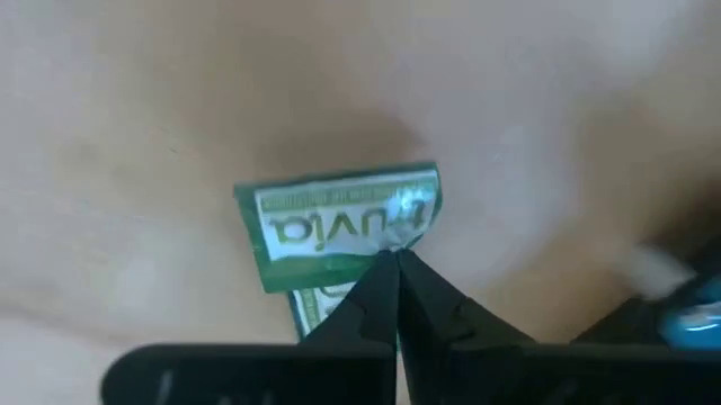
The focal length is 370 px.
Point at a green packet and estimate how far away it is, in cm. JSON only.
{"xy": [323, 219], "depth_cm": 9.3}
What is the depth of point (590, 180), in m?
0.098
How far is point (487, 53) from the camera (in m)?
0.080
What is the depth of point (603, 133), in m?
0.091
